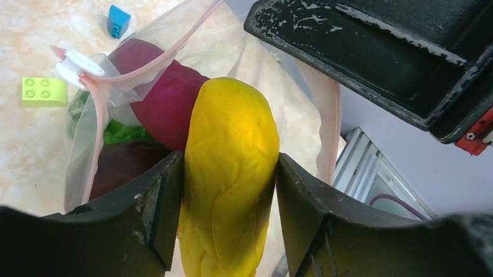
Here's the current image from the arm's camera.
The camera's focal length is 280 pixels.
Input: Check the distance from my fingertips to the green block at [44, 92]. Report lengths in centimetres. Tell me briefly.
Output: The gap between the jaw tips and the green block at [44, 92] is about 30.2 cm.
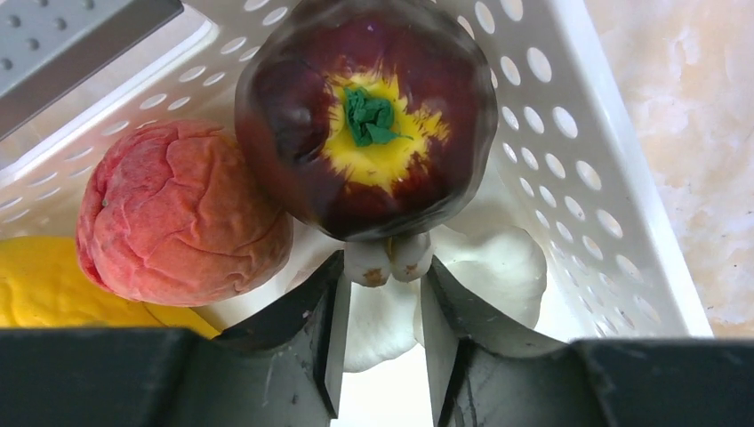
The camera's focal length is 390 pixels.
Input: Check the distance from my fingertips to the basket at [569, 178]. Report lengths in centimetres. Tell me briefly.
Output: The gap between the jaw tips and the basket at [569, 178] is about 7.5 cm.
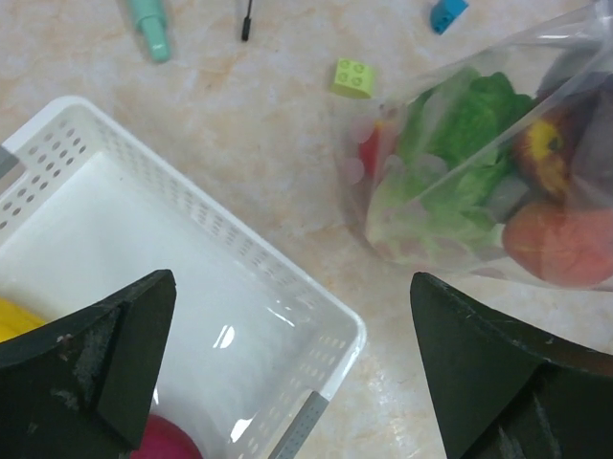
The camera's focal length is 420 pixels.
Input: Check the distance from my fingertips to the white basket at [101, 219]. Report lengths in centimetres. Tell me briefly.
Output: The gap between the jaw tips and the white basket at [101, 219] is about 28.0 cm.
